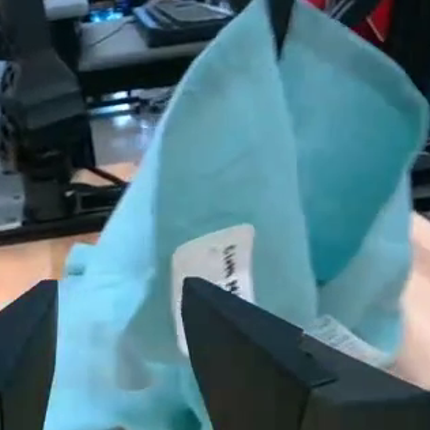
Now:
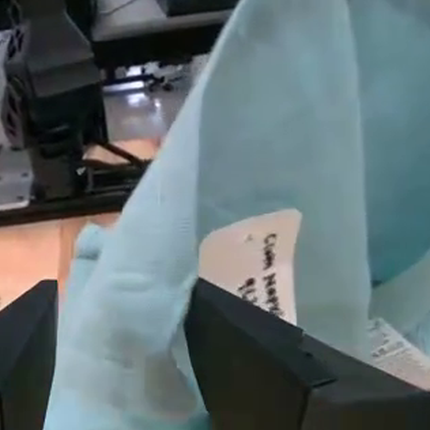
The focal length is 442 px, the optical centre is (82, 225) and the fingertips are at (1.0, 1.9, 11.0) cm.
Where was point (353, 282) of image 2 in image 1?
[301, 285]
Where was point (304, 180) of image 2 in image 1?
[254, 201]
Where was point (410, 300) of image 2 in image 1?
[350, 298]
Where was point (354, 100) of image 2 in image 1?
[289, 138]
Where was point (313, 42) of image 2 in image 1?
[253, 94]
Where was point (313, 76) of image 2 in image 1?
[252, 118]
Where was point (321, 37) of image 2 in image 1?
[259, 90]
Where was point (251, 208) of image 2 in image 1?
[212, 224]
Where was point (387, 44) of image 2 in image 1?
[318, 87]
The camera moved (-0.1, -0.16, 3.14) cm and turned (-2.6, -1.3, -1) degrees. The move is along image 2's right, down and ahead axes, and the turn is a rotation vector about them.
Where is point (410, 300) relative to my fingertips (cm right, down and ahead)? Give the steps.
Same point in image 1: (350, 298)
Lens distortion: small
Without the rotation = (350, 298) rotated by (2.6, 1.3, 1) degrees = (361, 283)
Disparity in x = 361 − 410 = -49 px
Pixels from centre = 361 − 82 = 279 px
Depth = (focal length × move right − pixels from centre × move ahead) ÷ disparity = (442 × (-0.1) − 279 × 3.14) ÷ (-49) = (-44.2 − 876.06) ÷ (-49) = -920.26 ÷ (-49) = 18.8 cm
Right of the camera = (x − centre x) × depth ÷ focal length = (410 − 82) × 18.8 ÷ 442 = 14.0 cm
Down from the camera = (y − centre y) × depth ÷ focal length = (300 − 225) × 18.8 ÷ 442 = 3.2 cm
Offset = (right, down, depth) − fingertips = (14.0, 3.2, 18.8) − (1.0, 1.9, 11.0) = (13.0, 1.3, 7.8) cm
Between the fingers? no
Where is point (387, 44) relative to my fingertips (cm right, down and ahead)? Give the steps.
Same point in image 1: (318, 87)
Lens distortion: small
Without the rotation = (318, 87) rotated by (2.6, 1.3, 1) degrees = (337, 67)
Disparity in x = 337 − 387 = -50 px
Pixels from centre = 337 − 82 = 255 px
Depth = (focal length × move right − pixels from centre × move ahead) ÷ disparity = (442 × (-0.1) − 255 × 3.14) ÷ (-50) = (-44.2 − 800.7) ÷ (-50) = -844.9 ÷ (-50) = 16.9 cm
Right of the camera ≈ 11.8 cm
Down from the camera ≈ -7.0 cm
Offset = (right, down, depth) − fingertips = (11.8, -7.0, 16.9) − (1.0, 1.9, 11.0) = (10.8, -8.9, 5.9) cm
Between the fingers? no
